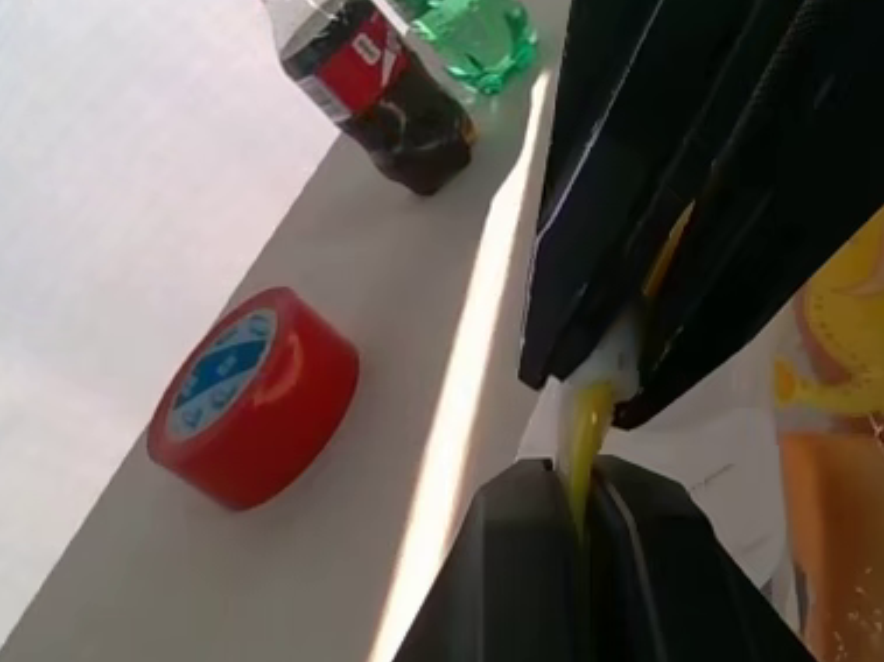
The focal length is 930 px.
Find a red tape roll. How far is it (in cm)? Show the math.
Pixel: (255, 406)
Edges: (194, 485), (320, 317)
Size in pixels = sqrt((320 - 194)^2 + (485 - 317)^2) = 210 px
True size: about 10.5 cm
Depth = focal length * true size / size in pixels = 930 * 10.5 / 210 = 46.5 cm
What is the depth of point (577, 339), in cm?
9.1
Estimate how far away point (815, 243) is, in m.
0.092
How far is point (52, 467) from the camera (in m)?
0.802
